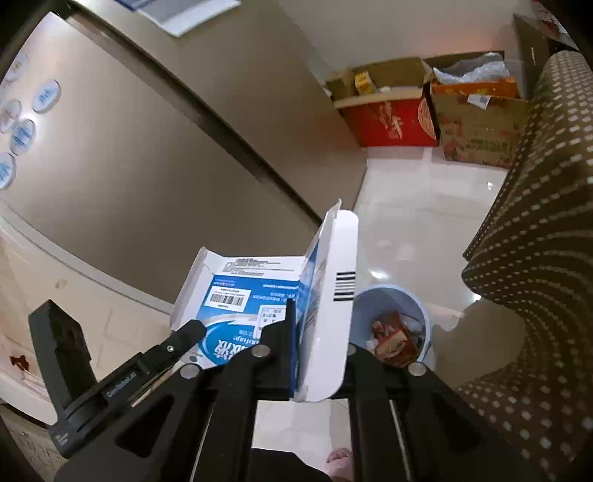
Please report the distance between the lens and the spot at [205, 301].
It's about 0.196 metres away.
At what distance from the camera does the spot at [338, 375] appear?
Around 0.069 metres.
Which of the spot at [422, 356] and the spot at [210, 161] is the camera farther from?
I think the spot at [210, 161].
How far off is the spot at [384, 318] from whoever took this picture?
The depth is 0.670 metres.
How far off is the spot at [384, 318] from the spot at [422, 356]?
approx 0.278 metres
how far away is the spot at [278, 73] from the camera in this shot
0.578 metres, roughly.
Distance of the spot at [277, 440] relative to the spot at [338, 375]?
Best guess: 0.967 metres.
